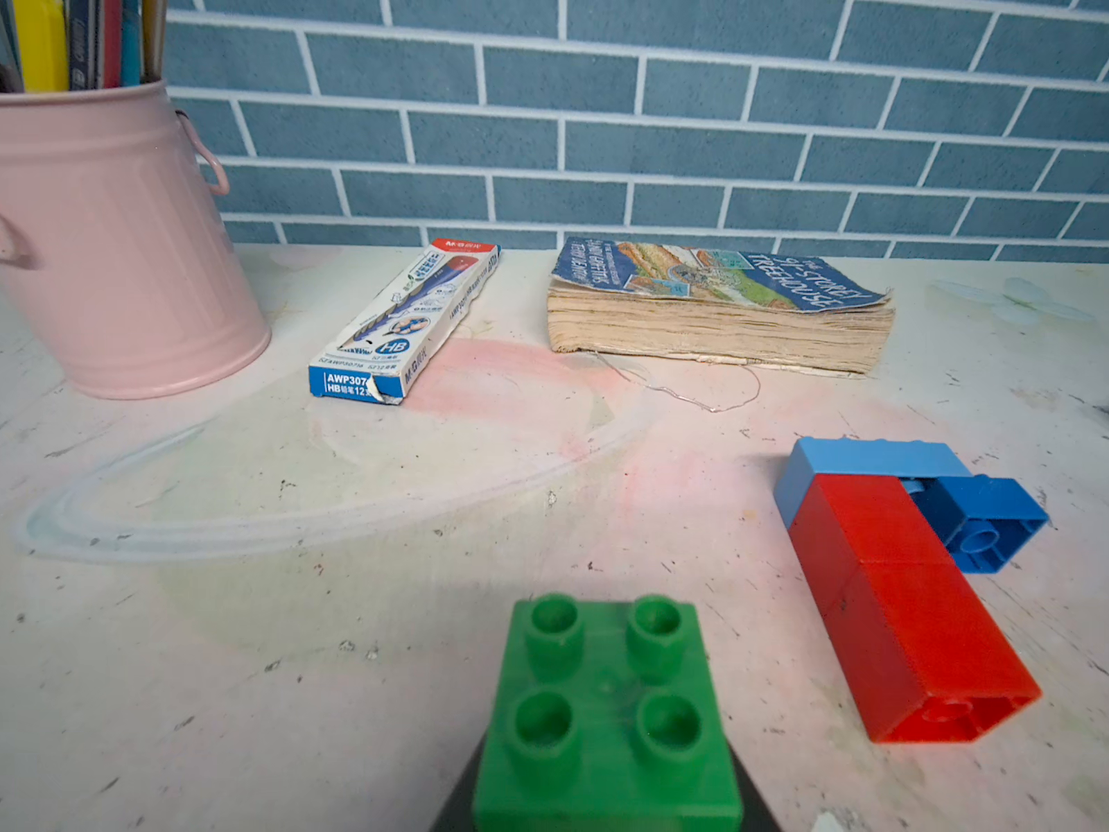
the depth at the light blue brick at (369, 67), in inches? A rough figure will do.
14 inches.
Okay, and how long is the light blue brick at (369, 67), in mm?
120 millimeters.
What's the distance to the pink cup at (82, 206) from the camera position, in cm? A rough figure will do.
19 centimeters.
